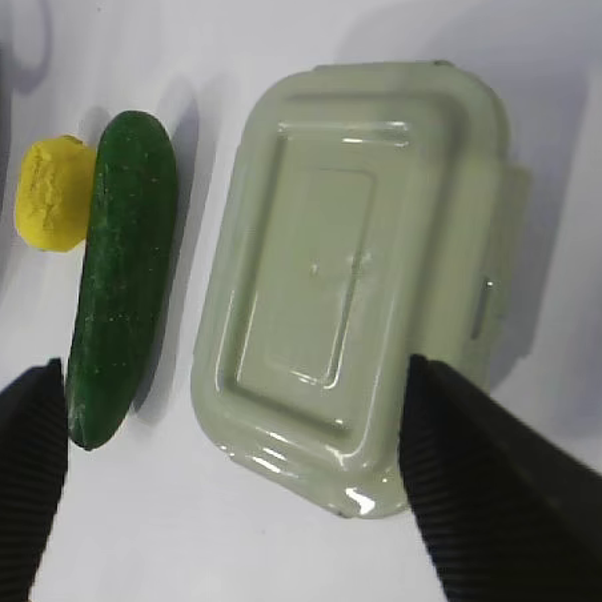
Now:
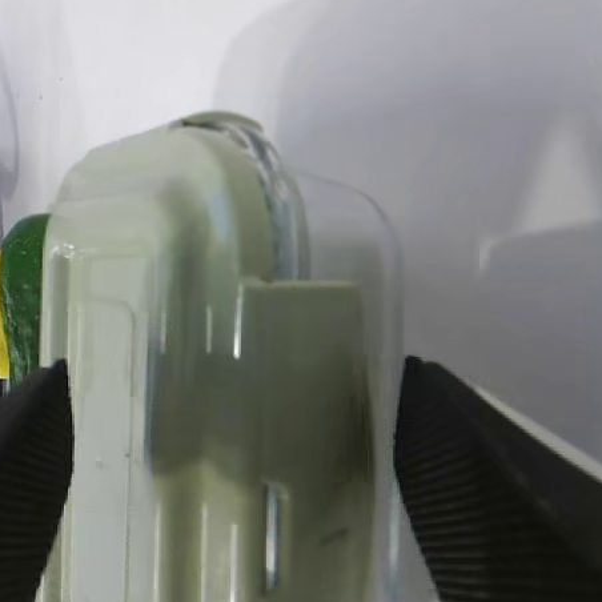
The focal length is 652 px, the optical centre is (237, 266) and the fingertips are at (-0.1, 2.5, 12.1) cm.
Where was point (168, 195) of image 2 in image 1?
[442, 104]
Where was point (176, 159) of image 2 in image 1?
[447, 82]
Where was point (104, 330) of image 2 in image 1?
[336, 190]
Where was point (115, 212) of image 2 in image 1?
[376, 111]
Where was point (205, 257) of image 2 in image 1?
[469, 145]
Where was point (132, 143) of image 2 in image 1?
[388, 68]
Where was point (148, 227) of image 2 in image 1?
[423, 122]
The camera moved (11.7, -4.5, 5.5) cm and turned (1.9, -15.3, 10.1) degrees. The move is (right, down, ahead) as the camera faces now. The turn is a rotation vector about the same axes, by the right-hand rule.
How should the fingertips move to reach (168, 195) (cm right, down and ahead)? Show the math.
In image 1: (442, 104)
Lens distortion: small
With the camera's turn undone = (442, 104) rotated by (-1.9, 15.3, -10.1) degrees = (617, 54)
Parallax in x = 617 - 168 = 449 px
Pixels from centre = 617 - 237 = 380 px
Depth = (focal length · move right - pixels from centre · move ahead) / parallax = (652 · 11.7 - 380 · 5.5) / 449 = (7628.4 - 2090) / 449 = 5538.4 / 449 = 12.3 cm
Right of the camera = (x - centre x) · depth / focal length = (168 - 237) · 12.3 / 652 = -1.3 cm
Down from the camera = (y - centre y) · depth / focal length = (195 - 266) · 12.3 / 652 = -1.3 cm
From the fingertips = (right, down, depth) - fingertips = (-1.3, -1.3, 12.3) - (-0.1, 2.5, 12.1) = (-1.2, -3.8, 0.2) cm
Between the fingers? no
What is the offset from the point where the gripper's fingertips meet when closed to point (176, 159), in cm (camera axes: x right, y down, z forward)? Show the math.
In image 1: (447, 82)
Lens distortion: small
With the camera's turn undone = (447, 82) rotated by (-1.9, 15.3, -10.1) degrees = (618, 29)
Parallax in x = 618 - 176 = 442 px
Pixels from centre = 618 - 237 = 381 px
Depth = (focal length · move right - pixels from centre · move ahead) / parallax = (652 · 11.7 - 381 · 5.5) / 442 = (7628.4 - 2095.5) / 442 = 5532.9 / 442 = 12.5 cm
Right of the camera = (x - centre x) · depth / focal length = (176 - 237) · 12.5 / 652 = -1.2 cm
Down from the camera = (y - centre y) · depth / focal length = (159 - 266) · 12.5 / 652 = -2.1 cm
From the fingertips = (right, down, depth) - fingertips = (-1.2, -2.1, 12.5) - (-0.1, 2.5, 12.1) = (-1.1, -4.6, 0.4) cm
Between the fingers? no
